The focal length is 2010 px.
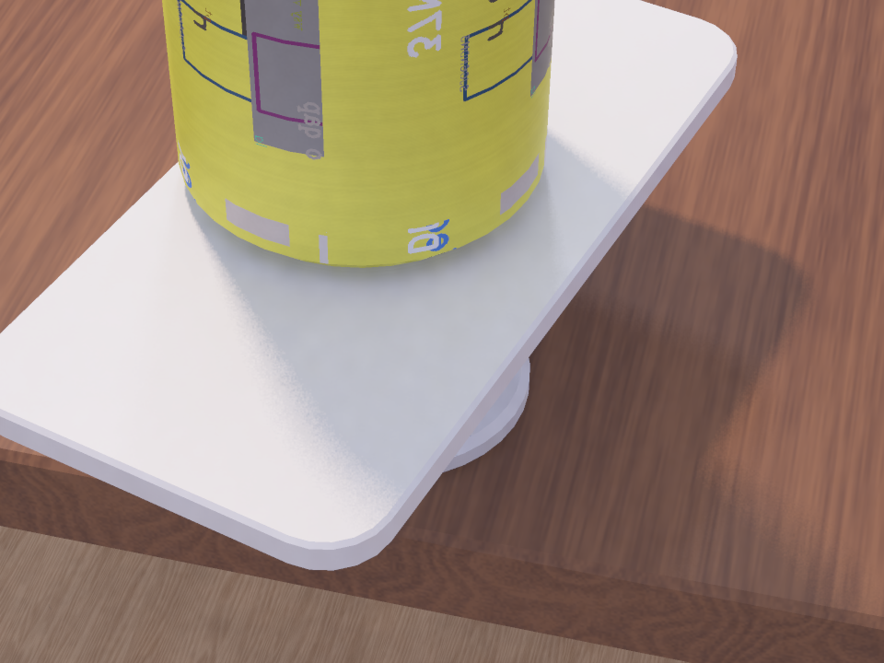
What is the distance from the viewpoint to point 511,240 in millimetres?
438

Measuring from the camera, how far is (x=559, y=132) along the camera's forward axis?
46.6 centimetres

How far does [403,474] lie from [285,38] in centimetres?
8.7

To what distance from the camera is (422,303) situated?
0.423 m

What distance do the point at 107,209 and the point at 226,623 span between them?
0.951m

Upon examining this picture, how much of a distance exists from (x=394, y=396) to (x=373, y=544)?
0.119 ft

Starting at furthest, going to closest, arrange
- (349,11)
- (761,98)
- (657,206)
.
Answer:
(761,98), (657,206), (349,11)

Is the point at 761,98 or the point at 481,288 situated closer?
the point at 481,288

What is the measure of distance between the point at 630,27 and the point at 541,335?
108 millimetres

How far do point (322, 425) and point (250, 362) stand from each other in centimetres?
2.4

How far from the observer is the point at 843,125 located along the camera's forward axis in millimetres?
568

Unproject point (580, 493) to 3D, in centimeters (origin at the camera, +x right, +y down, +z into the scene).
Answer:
(3.2, 3.8, 46.6)

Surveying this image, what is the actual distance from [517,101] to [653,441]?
0.340 ft

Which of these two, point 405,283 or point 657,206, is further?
point 657,206

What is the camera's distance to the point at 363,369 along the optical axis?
409 mm

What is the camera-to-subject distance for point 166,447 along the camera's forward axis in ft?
1.287

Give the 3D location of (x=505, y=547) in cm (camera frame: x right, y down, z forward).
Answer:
(1.4, 4.9, 45.4)

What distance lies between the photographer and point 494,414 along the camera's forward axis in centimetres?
47.3

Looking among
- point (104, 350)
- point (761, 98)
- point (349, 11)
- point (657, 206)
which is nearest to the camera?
point (349, 11)

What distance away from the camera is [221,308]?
16.59 inches

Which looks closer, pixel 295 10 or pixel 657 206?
pixel 295 10

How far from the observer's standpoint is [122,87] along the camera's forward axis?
57.7 cm

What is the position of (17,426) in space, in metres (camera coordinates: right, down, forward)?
(-0.084, 0.019, 0.399)
